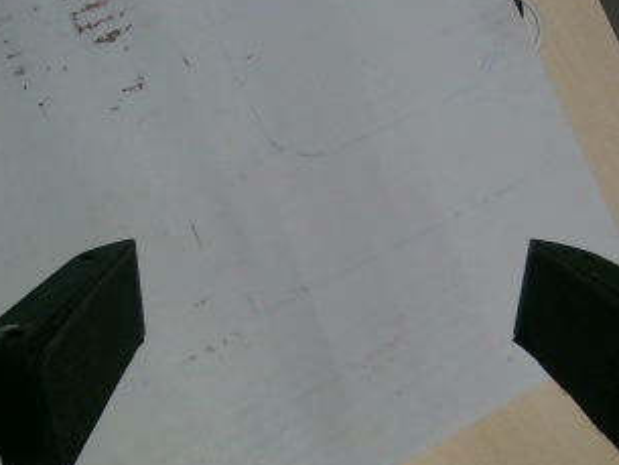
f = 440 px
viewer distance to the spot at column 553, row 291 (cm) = 8.7
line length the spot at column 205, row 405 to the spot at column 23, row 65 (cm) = 22.6
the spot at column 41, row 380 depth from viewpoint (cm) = 5.9
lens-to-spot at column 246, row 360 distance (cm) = 26.2
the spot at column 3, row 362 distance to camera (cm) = 5.8
